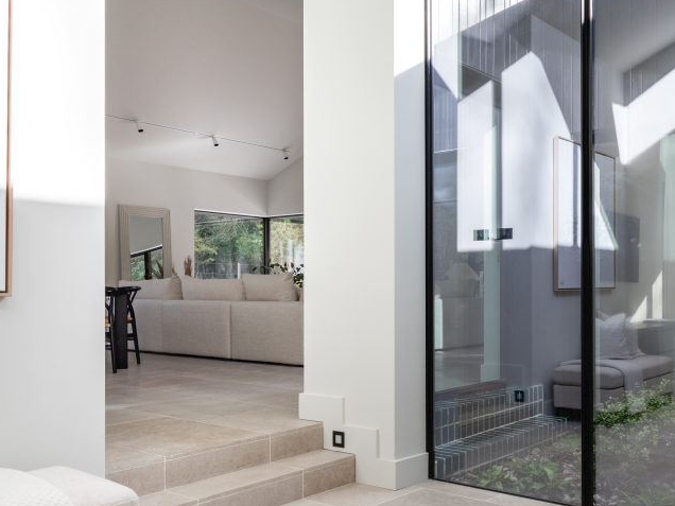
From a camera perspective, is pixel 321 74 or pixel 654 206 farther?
pixel 321 74

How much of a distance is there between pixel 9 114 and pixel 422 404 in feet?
7.23

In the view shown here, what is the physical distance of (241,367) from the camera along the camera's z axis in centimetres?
665

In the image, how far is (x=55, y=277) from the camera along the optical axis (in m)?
2.66

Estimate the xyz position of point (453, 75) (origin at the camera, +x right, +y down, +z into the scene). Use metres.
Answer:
(0.59, -0.88, 3.71)

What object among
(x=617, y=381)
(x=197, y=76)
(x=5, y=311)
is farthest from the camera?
(x=197, y=76)

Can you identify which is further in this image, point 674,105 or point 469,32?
point 469,32

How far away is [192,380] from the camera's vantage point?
572 centimetres

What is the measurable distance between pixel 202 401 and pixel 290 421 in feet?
2.98

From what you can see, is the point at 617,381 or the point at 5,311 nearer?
the point at 5,311

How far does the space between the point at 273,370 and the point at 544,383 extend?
346 cm

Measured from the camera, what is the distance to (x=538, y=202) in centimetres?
336

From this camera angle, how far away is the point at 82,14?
2755mm

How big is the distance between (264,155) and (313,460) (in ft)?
28.3

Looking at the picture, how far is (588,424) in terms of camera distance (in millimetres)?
3115

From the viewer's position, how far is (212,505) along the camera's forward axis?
3.04 meters

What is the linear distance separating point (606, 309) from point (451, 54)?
1.50 metres

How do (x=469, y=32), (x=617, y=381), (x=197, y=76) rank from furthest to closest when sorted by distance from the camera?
(x=197, y=76), (x=469, y=32), (x=617, y=381)

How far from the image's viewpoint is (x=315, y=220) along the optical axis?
396cm

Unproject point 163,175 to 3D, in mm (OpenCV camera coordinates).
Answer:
(-2419, -1103, 11108)

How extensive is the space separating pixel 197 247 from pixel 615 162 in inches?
361

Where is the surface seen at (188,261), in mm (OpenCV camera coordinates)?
(-2129, 129, 11349)

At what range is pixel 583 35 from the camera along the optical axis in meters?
3.15
